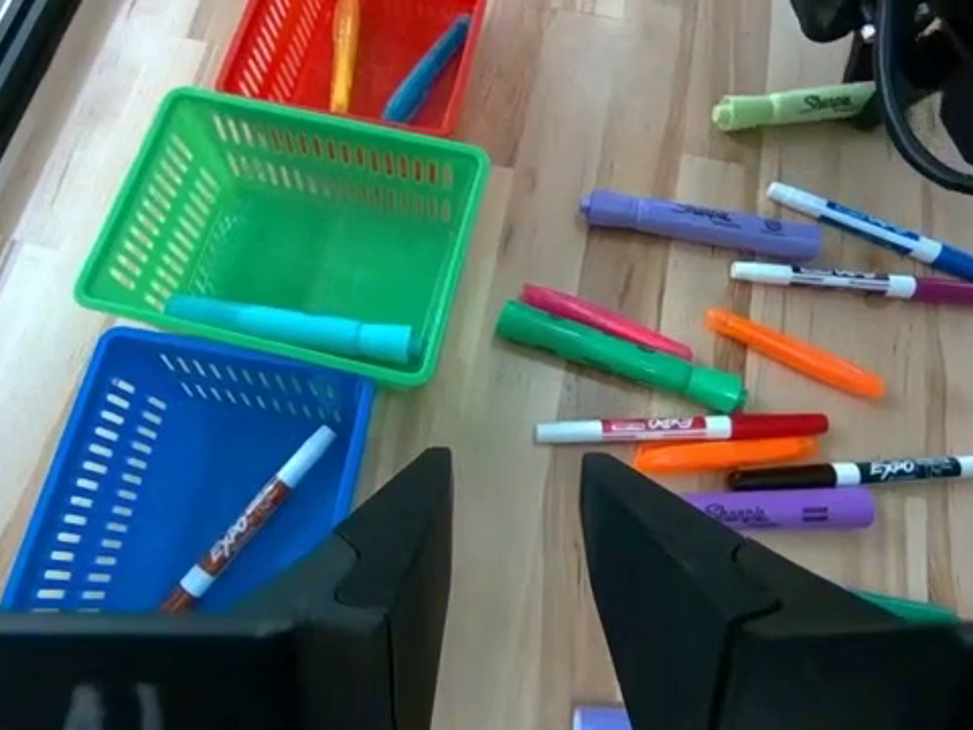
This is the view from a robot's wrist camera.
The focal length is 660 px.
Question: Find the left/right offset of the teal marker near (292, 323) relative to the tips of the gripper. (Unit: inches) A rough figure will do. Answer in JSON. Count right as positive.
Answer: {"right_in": -4}

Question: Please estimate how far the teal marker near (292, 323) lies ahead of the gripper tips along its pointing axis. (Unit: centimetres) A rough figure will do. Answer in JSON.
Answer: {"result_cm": 20}

